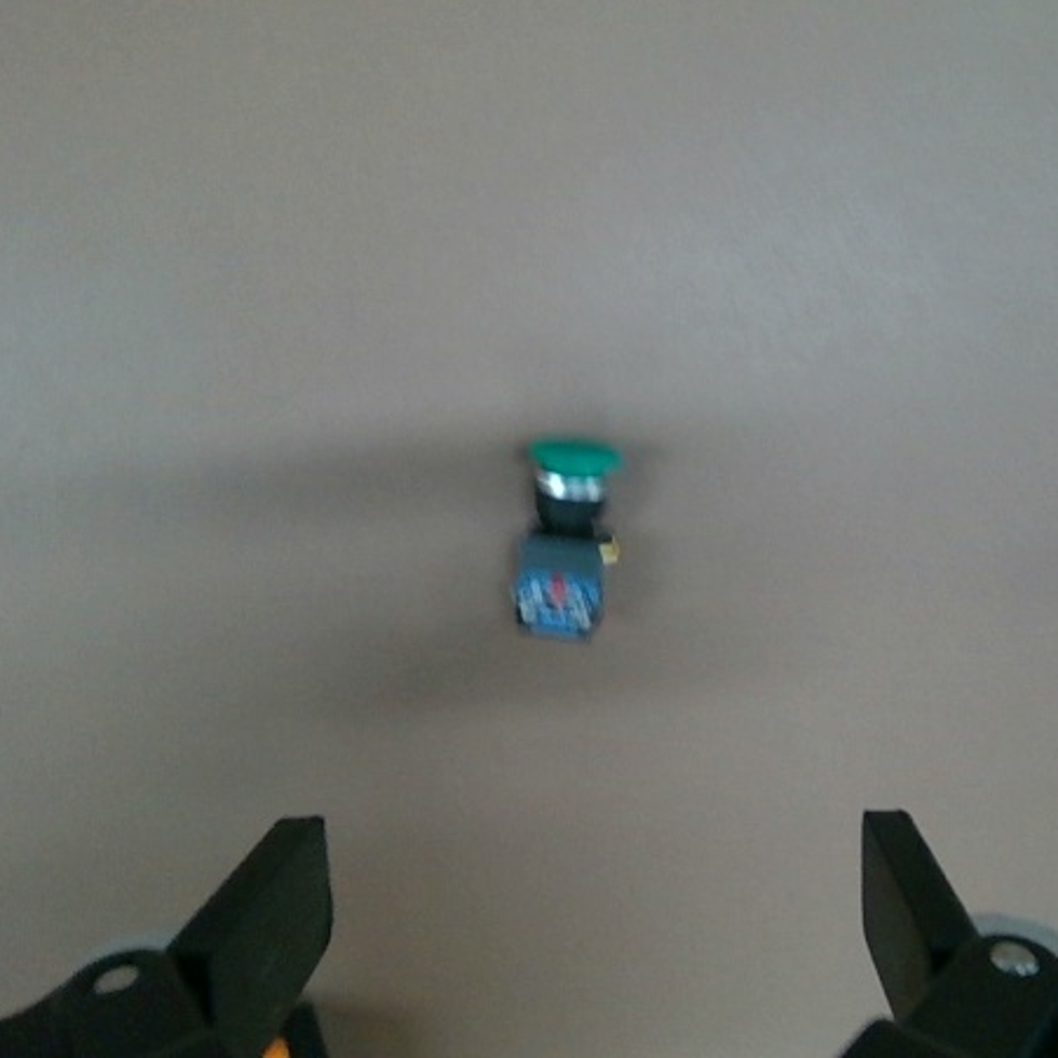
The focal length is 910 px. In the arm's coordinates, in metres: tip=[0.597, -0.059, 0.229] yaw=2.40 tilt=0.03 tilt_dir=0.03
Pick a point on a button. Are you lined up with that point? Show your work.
Button: pixel (561, 547)
Where the gripper would land: (635, 563)
Offset right in the image: about -0.029 m
Offset up in the image: about 0.011 m
Image right, in the arm's axes = (cos(yaw), sin(yaw)) = (cos(2.40), sin(2.40)) = (-0.737, 0.675)
Image up, in the arm's axes = (-sin(yaw), cos(yaw)) = (-0.675, -0.737)
Move = offset right * image right + offset up * image up = -0.029 * (-0.737, 0.675) + 0.011 * (-0.675, -0.737) = (0.014, -0.028) m
Goal = tip + move = (0.597, -0.059) + (0.014, -0.028) = (0.611, -0.087) m
Distance to move = sqrt(0.014^2 + (-0.028)^2) = 0.031 m
Lined up (within 0.02 m)? 0.031 >= 0.02, so no
